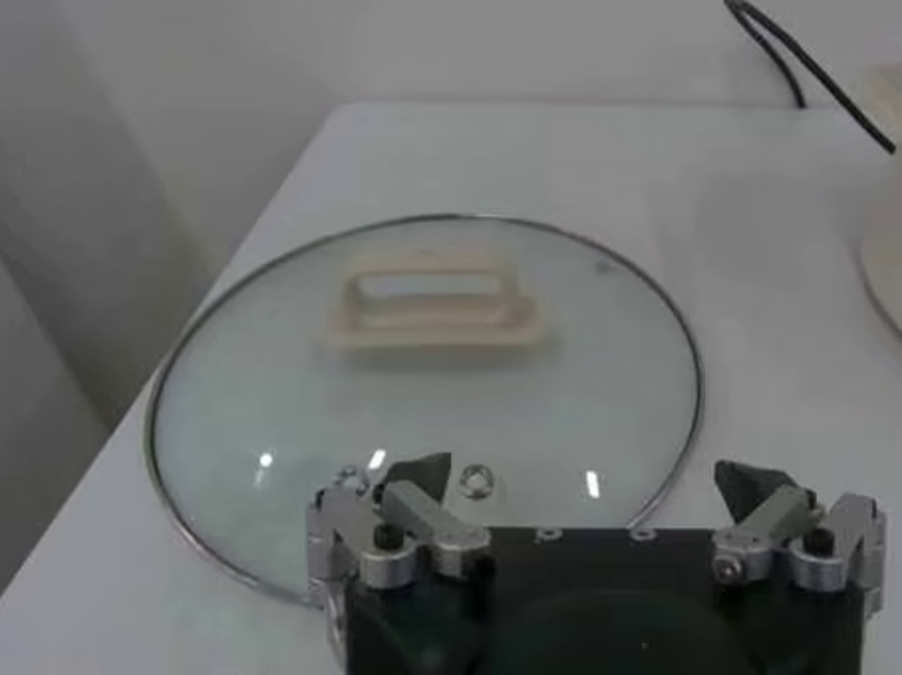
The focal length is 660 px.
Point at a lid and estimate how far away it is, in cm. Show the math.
Location: (463, 336)
Opposite edges: (148, 455), (689, 332)
Apparent size = √((689 - 148)² + (455 - 332)²) = 555 px
Physical size ≈ 27.9 cm
Depth = focal length × physical size / apparent size = 660 × 27.9 / 555 = 33.2 cm
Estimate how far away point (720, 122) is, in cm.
61.1
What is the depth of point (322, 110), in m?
0.639
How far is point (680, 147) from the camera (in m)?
0.567
